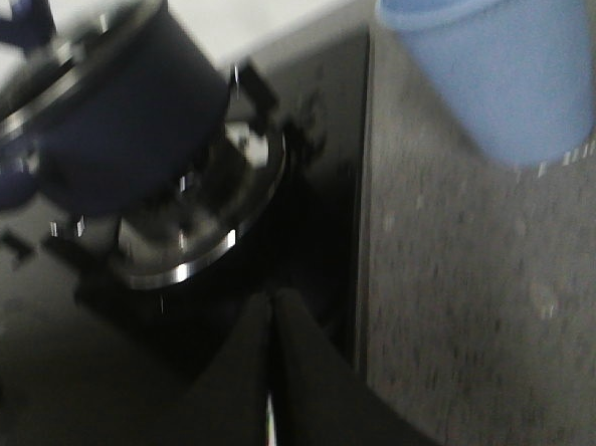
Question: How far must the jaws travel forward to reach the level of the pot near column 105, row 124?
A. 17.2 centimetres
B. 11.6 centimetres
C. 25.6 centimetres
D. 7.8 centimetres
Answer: A

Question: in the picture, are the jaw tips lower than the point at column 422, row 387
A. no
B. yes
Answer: A

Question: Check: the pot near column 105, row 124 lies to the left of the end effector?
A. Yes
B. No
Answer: A

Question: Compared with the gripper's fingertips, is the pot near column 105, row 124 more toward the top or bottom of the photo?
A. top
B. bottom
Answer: A

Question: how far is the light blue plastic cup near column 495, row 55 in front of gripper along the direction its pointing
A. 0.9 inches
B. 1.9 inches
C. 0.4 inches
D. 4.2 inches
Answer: D

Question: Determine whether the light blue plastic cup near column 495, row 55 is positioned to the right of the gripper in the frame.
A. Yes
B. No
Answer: A

